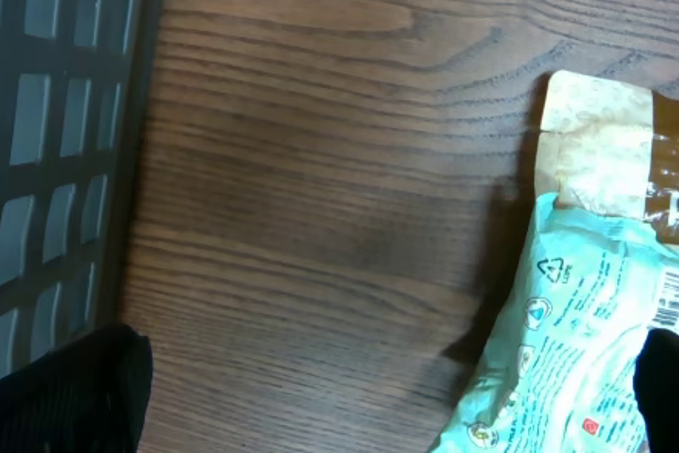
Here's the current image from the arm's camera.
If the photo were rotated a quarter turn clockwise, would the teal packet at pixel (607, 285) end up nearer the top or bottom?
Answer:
bottom
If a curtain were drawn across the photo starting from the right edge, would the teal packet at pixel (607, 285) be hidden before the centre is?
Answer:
yes
